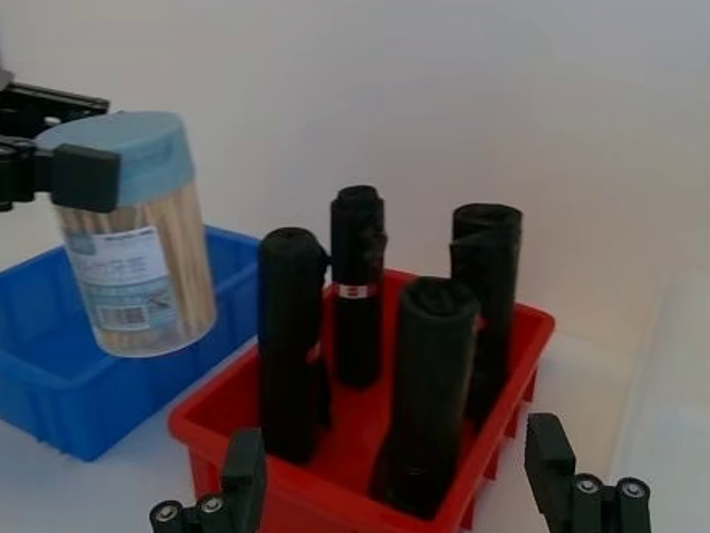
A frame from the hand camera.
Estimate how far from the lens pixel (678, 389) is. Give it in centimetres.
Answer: 48.1 cm
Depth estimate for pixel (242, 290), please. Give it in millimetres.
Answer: 538 mm
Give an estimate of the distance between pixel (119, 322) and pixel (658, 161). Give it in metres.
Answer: 0.428 m
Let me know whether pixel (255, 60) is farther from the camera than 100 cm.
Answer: no
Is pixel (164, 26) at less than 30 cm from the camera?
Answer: no
